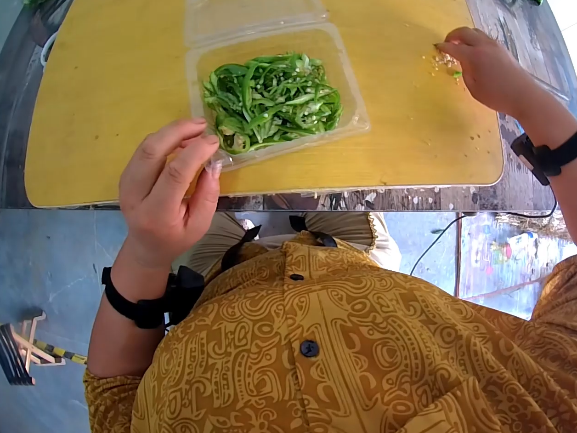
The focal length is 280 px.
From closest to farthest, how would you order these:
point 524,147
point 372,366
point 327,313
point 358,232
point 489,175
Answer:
point 372,366, point 327,313, point 524,147, point 489,175, point 358,232

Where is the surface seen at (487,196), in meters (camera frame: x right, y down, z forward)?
(0.244, -0.024, 0.286)

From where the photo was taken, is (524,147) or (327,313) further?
(524,147)

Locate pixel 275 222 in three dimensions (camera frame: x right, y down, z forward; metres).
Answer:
(-0.046, 0.023, 0.997)

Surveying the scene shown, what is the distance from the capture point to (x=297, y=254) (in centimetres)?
28.9

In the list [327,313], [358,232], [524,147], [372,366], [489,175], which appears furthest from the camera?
[358,232]

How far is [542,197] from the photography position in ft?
0.980

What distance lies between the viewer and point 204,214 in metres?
0.213

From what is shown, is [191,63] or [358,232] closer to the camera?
[191,63]

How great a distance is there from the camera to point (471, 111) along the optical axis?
273 mm

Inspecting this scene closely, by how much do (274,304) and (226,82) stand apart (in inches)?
7.45

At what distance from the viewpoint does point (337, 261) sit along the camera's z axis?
0.289 metres

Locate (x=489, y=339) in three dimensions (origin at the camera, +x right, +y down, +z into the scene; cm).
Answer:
(13.9, 9.3, 15.0)

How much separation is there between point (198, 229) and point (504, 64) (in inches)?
12.91

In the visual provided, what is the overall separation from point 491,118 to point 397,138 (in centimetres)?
15.6

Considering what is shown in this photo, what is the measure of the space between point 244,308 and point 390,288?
0.366 ft

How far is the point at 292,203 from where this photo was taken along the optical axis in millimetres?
263

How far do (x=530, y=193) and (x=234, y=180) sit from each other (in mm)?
401

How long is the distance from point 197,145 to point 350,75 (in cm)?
13.5

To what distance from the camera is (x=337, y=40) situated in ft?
0.680

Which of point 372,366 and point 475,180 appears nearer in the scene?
point 372,366

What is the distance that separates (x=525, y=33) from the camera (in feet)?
1.009

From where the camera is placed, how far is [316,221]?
530 millimetres
